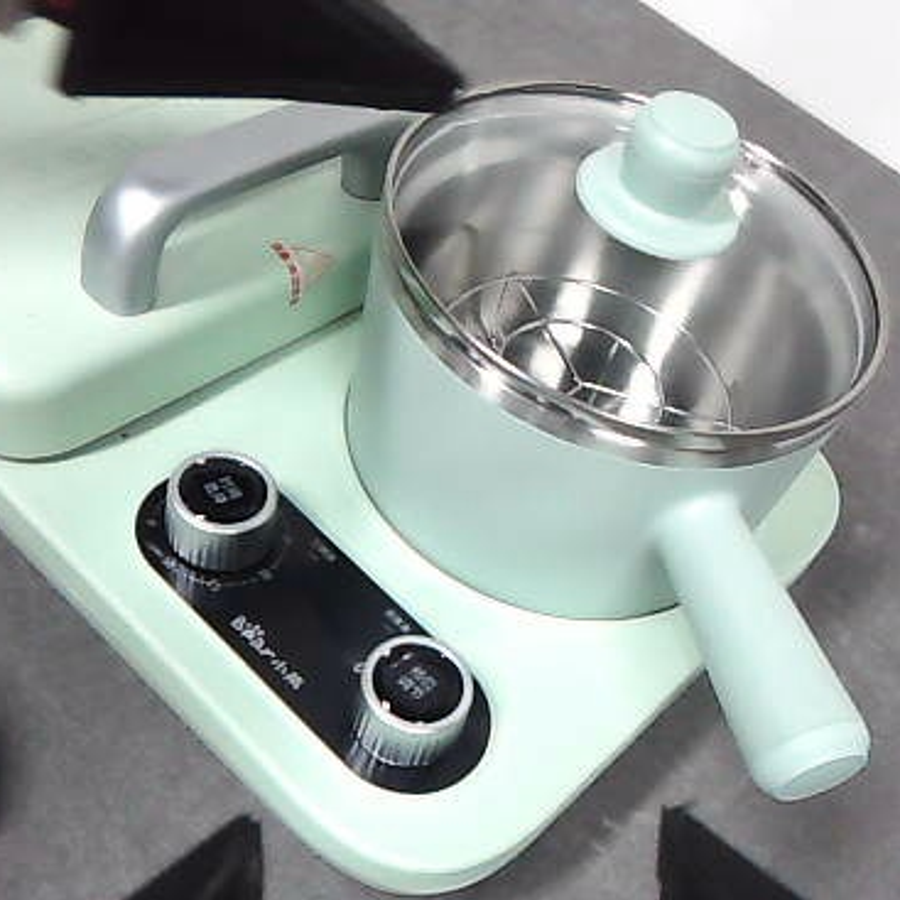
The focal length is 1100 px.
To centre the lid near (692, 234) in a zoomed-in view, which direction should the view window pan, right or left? right
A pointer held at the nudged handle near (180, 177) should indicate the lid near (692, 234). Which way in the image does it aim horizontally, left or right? right
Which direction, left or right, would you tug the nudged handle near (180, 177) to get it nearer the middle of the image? right
